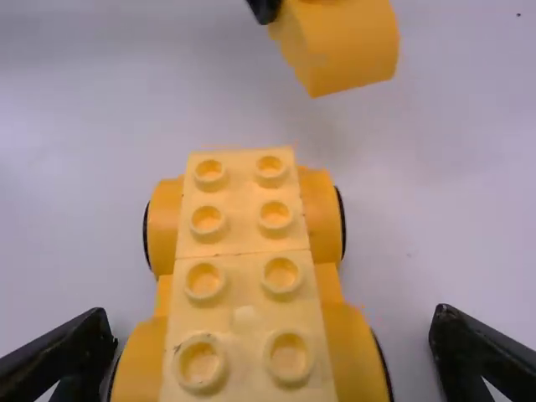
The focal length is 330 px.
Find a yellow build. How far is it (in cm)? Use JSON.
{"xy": [254, 322], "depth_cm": 6.7}
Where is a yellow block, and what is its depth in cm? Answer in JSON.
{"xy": [339, 43], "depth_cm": 10.2}
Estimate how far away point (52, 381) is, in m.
0.07
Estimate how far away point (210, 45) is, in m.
0.23
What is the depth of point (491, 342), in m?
0.07
